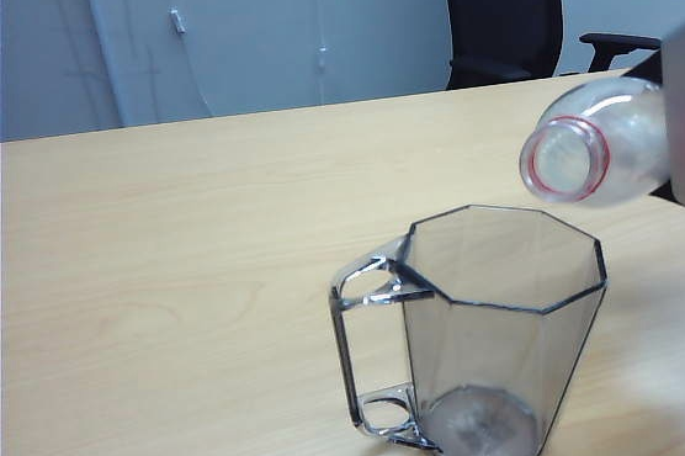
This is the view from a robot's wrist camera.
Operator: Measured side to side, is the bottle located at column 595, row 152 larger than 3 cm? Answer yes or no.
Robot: Yes
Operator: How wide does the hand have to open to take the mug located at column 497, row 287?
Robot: 9.9 cm
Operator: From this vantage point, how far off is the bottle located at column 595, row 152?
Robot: 21.6 cm
